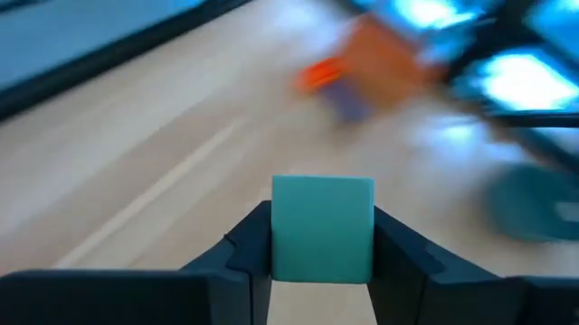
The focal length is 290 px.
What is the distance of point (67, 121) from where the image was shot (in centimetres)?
31.6

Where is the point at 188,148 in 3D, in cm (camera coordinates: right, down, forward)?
(-12.3, -2.0, 34.7)

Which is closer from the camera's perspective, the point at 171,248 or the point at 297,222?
the point at 297,222

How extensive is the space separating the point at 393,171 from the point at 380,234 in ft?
1.215

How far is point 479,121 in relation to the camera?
56.6 centimetres

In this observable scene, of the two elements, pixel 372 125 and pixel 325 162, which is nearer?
pixel 325 162

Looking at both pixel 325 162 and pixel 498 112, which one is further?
pixel 498 112

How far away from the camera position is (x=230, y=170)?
1.147 feet

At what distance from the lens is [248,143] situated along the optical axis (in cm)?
37.6

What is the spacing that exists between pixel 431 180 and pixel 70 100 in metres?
0.490

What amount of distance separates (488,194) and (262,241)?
19.78 inches

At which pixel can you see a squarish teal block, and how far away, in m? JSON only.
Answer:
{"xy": [322, 228], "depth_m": 0.083}

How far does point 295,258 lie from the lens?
0.082m

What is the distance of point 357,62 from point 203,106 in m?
0.303

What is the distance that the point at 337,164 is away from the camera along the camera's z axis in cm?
40.4

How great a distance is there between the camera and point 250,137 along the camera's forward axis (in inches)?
15.02

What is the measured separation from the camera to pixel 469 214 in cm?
43.4

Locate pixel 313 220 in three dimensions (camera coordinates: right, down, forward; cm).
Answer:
(0.6, 1.6, 8.3)
